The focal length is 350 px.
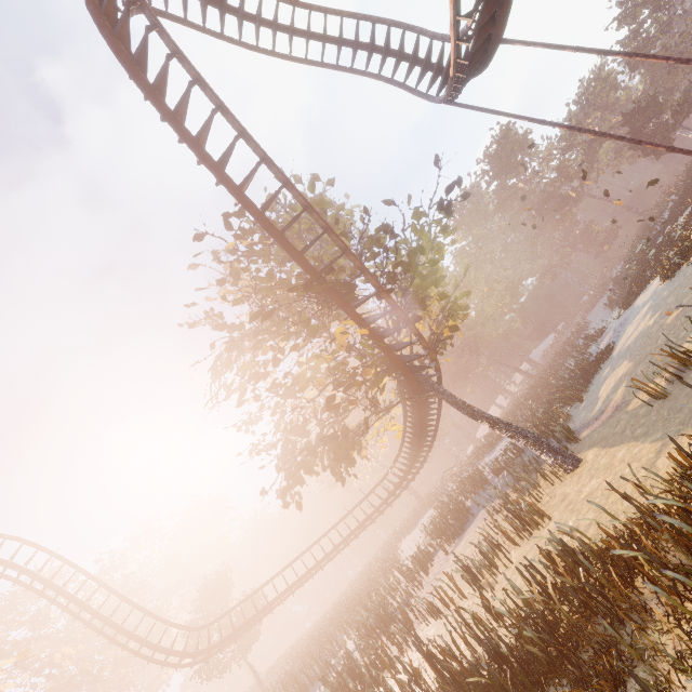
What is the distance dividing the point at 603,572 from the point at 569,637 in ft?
4.82

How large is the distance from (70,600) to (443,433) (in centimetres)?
5080

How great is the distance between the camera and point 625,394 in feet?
49.1

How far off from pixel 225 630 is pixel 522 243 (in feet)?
262

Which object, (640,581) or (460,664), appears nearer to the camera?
(640,581)

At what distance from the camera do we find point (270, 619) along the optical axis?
57.7m

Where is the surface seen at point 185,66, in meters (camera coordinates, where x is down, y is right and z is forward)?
(-8.01, -4.60, 9.91)

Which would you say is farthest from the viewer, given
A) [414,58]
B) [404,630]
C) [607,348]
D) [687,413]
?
[607,348]

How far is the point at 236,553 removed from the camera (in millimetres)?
64062

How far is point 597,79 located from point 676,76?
948 centimetres

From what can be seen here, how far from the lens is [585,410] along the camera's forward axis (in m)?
19.5

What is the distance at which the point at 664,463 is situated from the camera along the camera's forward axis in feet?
28.5

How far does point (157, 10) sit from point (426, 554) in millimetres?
28737

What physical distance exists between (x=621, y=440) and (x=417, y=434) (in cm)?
1167

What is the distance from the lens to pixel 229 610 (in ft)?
83.7

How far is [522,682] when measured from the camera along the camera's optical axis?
6.54 m

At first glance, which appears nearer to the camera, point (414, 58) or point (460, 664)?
point (460, 664)

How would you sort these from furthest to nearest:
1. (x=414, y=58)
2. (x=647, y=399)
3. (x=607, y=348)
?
(x=607, y=348) → (x=414, y=58) → (x=647, y=399)

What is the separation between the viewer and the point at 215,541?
200ft

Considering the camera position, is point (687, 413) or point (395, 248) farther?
point (395, 248)

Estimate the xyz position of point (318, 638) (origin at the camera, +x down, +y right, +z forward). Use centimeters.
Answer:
(2425, -229, 2869)

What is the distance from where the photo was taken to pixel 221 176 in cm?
1060

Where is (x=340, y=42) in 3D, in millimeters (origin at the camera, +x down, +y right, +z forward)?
(-15655, -307, 17859)
